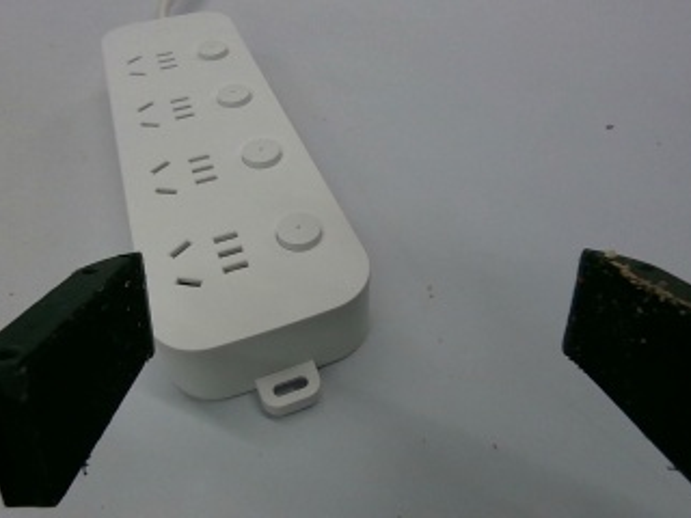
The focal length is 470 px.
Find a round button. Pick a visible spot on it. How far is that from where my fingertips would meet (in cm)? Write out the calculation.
Where the fingertips would meet: at (353, 294), depth ≈ 11.2 cm
Round button: at (299, 232), depth ≈ 14.6 cm
Ahead = object depth - fingertip depth = 14.6 - 11.2 = 3.4 cm
Right of the fingertips ≈ -1.4 cm
Down from the fingertips ≈ -1.7 cm
Total distance = √(ahead² + right² + down²) = √(3.4² + (-1.4)² + (-1.7)²) = 4.1 cm
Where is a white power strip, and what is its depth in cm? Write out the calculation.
Location: (245, 240)
Edges: (132, 236), (328, 190)
Apparent size = √((328 - 132)² + (236 - 190)²) = 201 px
Real size ≈ 6.7 cm
Depth = focal length × real size / apparent size = 470 × 6.7 / 201 = 15.7 cm
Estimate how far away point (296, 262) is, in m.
0.141
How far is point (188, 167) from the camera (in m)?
0.176
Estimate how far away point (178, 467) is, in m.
0.133
